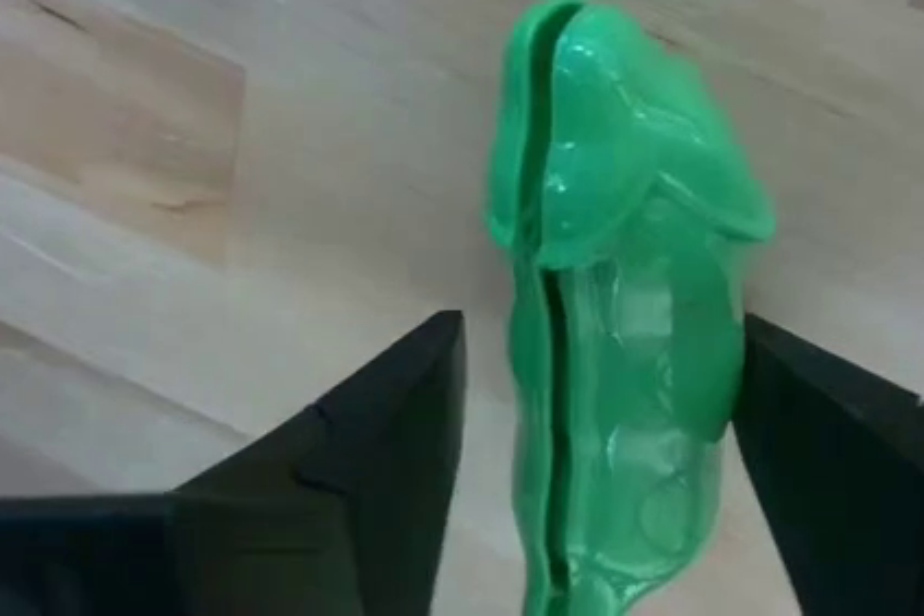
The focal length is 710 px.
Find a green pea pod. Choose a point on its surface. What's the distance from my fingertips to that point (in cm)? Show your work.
Where the fingertips would meet: pixel (616, 345), depth ≈ 10.9 cm
Green pea pod: pixel (619, 354), depth ≈ 8.8 cm
Forward = object depth - fingertip depth = 8.8 - 10.9 = -2.1 cm
Right of the fingertips ≈ -0.2 cm
Down from the fingertips ≈ -0.2 cm
Total distance = sqrt(forward^2 + right^2 + down^2) = sqrt((-2.1)^2 + (-0.2)^2 + (-0.2)^2) = 2.1 cm
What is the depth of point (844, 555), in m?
0.07
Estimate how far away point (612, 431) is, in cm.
9.1
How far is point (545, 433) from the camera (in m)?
0.09
